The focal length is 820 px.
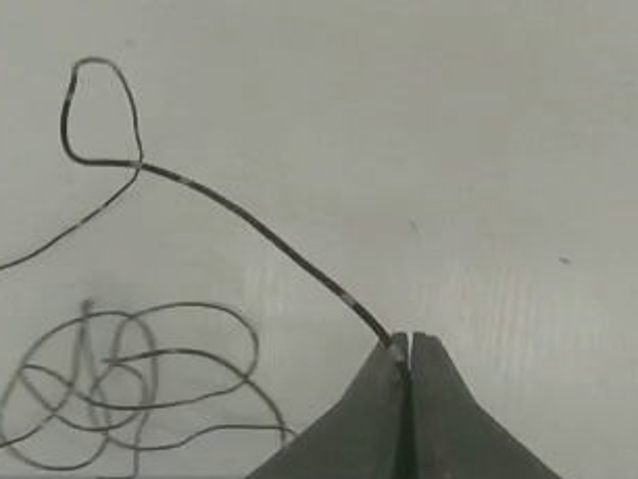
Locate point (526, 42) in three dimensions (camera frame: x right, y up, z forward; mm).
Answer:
(96, 92, 370)

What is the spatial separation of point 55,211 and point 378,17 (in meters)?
0.168

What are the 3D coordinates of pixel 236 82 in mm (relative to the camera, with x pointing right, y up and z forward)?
(-36, 71, 373)

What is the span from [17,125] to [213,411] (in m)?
0.153

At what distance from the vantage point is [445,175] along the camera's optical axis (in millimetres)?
366

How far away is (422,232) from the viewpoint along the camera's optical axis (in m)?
0.364

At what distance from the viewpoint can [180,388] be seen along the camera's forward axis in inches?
14.28

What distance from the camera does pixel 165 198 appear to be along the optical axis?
37.0 centimetres

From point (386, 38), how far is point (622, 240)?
0.468ft

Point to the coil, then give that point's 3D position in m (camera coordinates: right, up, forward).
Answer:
(128,375), at (-0.082, -0.059, 0.364)

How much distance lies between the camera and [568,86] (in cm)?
36.8

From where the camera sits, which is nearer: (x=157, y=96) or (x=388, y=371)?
(x=388, y=371)

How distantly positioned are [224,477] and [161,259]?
0.100 meters

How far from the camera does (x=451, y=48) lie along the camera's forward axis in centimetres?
37.1

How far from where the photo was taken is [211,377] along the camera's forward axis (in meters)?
0.363

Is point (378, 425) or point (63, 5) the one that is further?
point (63, 5)

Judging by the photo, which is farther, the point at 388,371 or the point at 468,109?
the point at 468,109

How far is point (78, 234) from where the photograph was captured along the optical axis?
37.0 cm
